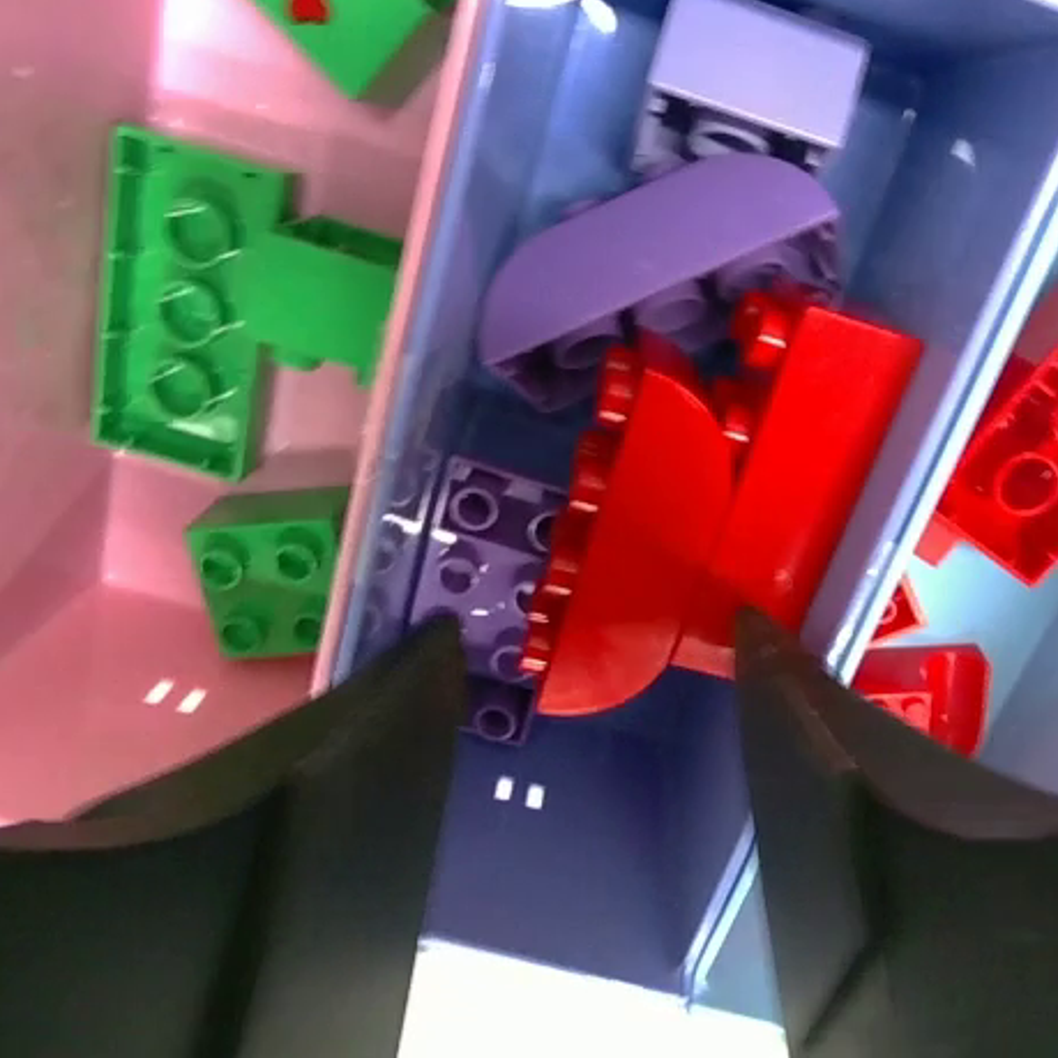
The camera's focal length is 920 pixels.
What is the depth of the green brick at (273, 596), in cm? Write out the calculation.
Real size ≈ 3.5 cm
Endpoints: (265, 495), (278, 655)
Apparent size = √((278 − 265)² + (655 − 495)²) = 161 px
Distance from the camera = focal length × real size ÷ apparent size = 920 × 3.5 ÷ 161 = 20.0 cm
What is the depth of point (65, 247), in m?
0.163
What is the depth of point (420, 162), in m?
0.177
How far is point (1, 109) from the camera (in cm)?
14.0
